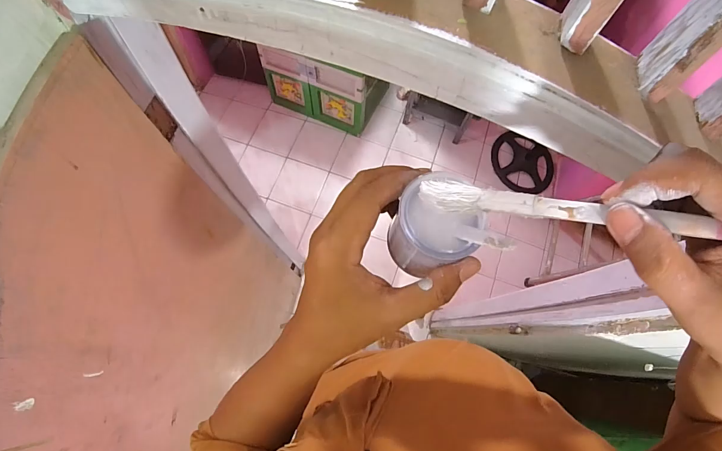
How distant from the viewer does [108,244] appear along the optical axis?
0.418 meters

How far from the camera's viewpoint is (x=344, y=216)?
22.7cm

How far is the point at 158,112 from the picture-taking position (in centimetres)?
50.8

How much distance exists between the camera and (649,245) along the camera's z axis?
0.112m

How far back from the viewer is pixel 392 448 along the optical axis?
0.774ft

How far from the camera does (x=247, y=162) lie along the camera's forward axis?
7.503 ft

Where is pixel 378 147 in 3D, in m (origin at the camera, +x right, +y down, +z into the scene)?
(0.116, -0.522, 2.441)

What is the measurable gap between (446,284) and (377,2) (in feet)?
0.583

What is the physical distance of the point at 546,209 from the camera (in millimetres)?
156

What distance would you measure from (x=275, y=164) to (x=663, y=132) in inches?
91.82

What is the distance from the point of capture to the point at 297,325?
10.17 inches

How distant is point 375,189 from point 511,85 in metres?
0.104

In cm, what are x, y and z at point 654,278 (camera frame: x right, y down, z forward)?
(11.6, 2.2, 11.1)

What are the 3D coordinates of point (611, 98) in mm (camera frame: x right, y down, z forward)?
(157, -81, 183)

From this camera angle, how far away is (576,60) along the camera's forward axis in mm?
190
